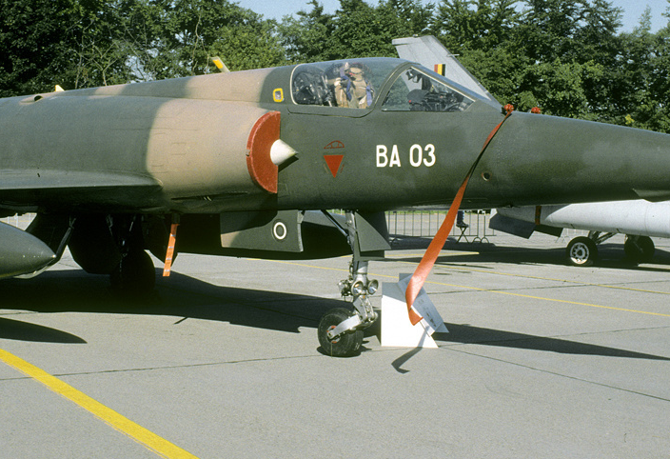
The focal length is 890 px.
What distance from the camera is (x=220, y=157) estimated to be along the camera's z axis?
7733mm

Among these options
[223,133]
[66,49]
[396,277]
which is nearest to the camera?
[223,133]

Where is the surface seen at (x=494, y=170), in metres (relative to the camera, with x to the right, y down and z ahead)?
(1.26, -0.47, 7.08)

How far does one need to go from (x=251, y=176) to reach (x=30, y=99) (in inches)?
164

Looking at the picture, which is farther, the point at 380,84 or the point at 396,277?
the point at 396,277

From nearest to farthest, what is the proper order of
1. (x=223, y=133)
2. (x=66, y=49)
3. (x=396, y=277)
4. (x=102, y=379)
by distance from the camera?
1. (x=102, y=379)
2. (x=223, y=133)
3. (x=396, y=277)
4. (x=66, y=49)

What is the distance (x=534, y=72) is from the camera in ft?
141

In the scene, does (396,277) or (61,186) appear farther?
(396,277)

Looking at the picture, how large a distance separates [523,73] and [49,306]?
3587 centimetres

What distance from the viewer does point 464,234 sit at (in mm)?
24396

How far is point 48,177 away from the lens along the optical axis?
891cm

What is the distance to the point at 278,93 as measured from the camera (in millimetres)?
8170

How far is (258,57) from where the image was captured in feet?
141

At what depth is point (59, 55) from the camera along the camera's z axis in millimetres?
38994

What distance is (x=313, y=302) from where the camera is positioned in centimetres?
1122

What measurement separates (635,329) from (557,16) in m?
36.9

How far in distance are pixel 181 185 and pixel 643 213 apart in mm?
10148

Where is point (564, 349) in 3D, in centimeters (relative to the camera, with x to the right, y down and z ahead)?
(206, 108, 813)

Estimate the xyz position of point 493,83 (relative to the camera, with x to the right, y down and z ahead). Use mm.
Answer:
(7632, -7064, 42820)

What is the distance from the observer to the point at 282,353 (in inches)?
303

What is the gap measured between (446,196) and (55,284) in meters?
7.38

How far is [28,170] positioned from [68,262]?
7.22 metres

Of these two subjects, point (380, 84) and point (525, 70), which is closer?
point (380, 84)
